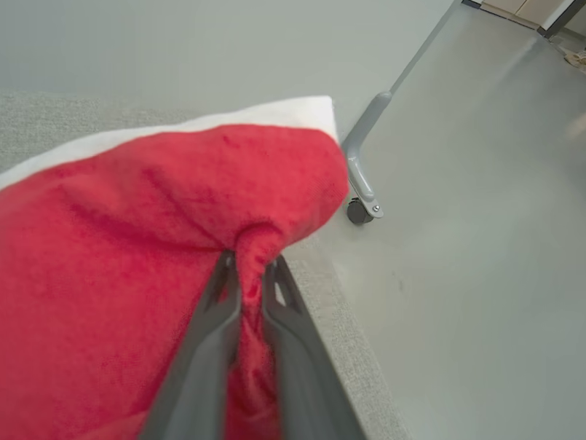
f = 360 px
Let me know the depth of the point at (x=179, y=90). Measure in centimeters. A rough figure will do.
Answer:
58 centimeters
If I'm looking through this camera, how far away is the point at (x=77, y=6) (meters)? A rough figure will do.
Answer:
0.42 meters
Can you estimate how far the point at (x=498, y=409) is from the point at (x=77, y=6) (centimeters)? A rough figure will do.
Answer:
98 centimeters
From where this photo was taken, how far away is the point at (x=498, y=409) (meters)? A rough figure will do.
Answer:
0.74 meters
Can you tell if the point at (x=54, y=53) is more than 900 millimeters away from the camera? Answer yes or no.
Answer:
no
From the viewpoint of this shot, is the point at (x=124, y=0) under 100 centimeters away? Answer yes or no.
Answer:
yes
